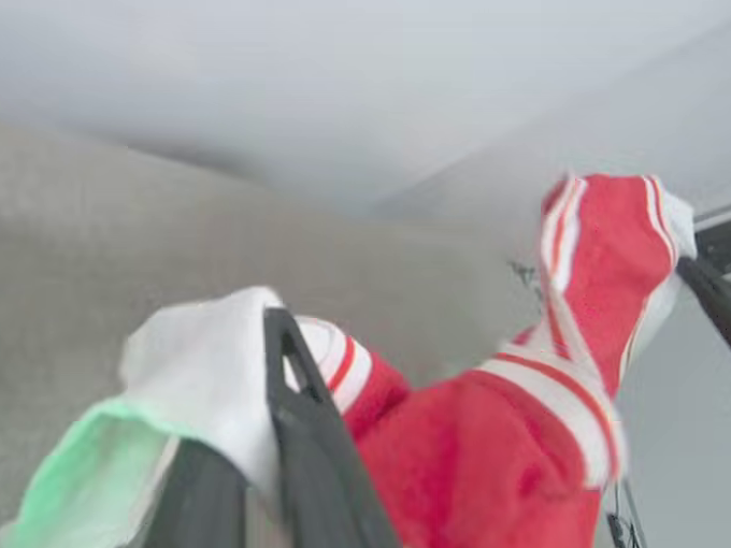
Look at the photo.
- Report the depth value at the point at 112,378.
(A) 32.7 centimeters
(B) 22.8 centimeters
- B
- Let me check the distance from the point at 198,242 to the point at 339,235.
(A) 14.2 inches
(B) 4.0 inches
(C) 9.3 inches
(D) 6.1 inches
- D
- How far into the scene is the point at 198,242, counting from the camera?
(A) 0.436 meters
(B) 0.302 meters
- B
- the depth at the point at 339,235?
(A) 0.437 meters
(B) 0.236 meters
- A
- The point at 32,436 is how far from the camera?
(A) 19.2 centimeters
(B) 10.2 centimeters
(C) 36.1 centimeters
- A
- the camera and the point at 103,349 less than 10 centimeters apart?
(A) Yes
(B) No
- B
